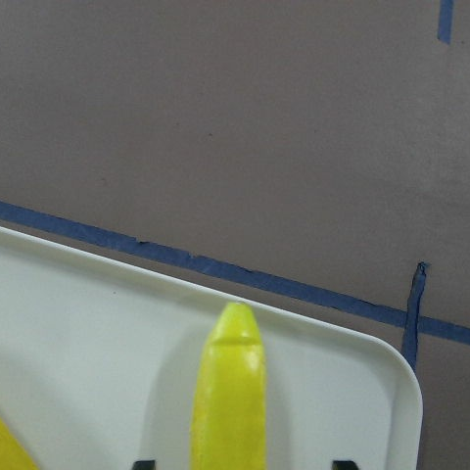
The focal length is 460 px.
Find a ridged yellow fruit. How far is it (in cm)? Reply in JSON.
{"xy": [228, 441], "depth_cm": 18.3}
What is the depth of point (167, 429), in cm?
23.0
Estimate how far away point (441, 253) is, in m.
0.278
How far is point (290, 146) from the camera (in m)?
0.285
